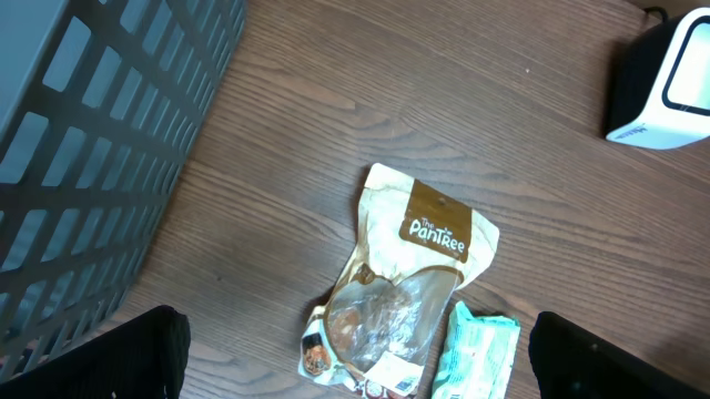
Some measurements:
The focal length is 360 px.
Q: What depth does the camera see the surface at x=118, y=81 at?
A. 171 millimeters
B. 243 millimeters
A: A
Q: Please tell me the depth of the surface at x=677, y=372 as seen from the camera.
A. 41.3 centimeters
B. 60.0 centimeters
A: A
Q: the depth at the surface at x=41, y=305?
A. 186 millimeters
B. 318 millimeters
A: A
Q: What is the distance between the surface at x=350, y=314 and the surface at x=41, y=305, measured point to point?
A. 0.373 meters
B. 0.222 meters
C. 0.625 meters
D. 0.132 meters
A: B
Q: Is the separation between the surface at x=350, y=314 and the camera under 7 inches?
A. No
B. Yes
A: A
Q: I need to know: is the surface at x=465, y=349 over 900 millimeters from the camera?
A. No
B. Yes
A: A
